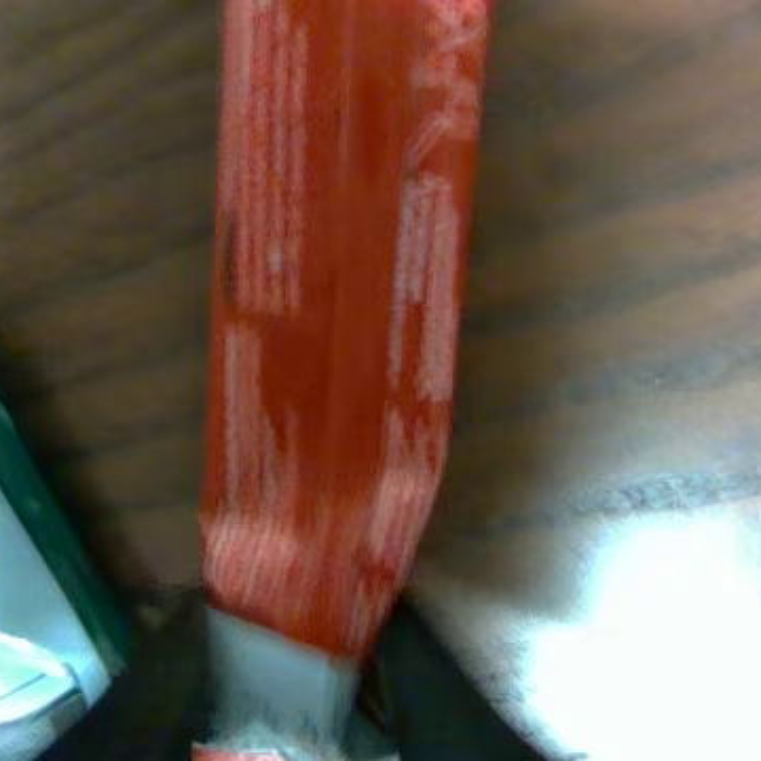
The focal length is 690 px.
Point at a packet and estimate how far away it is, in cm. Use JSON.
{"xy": [351, 75], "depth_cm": 6.8}
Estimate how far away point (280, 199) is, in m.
0.07
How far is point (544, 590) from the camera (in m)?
0.09
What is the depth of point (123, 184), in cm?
8.9
